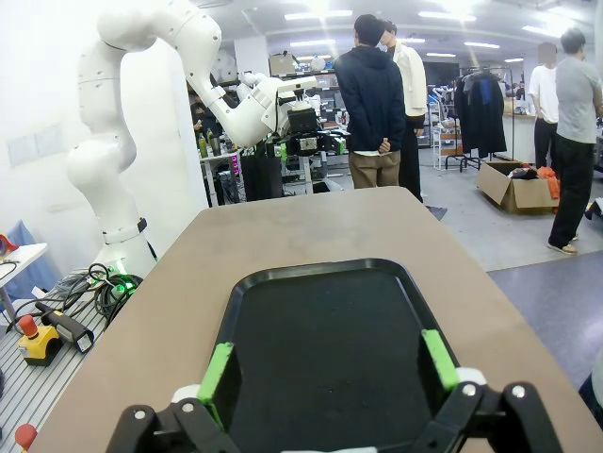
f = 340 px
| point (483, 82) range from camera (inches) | 135 |
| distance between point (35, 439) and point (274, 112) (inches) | 27 |
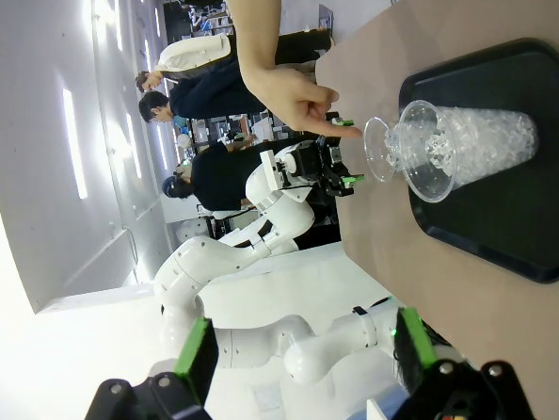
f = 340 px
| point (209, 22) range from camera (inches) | 204 |
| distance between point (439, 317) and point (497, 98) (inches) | 18 |
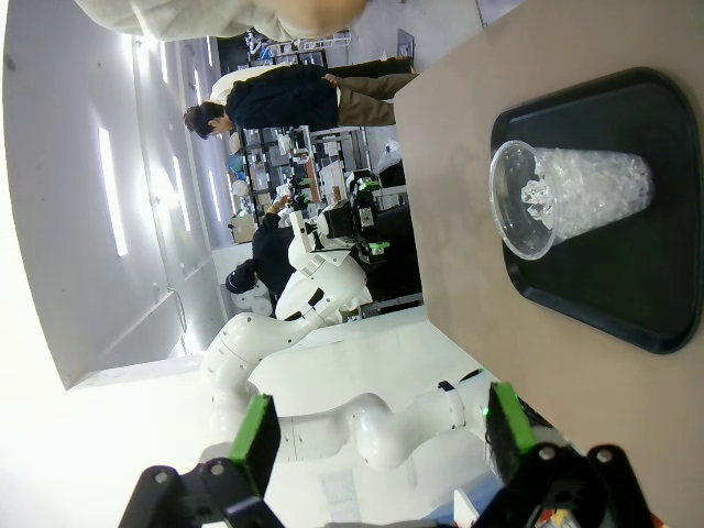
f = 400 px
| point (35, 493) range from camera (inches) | 58 |
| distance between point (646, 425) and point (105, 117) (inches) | 162 |
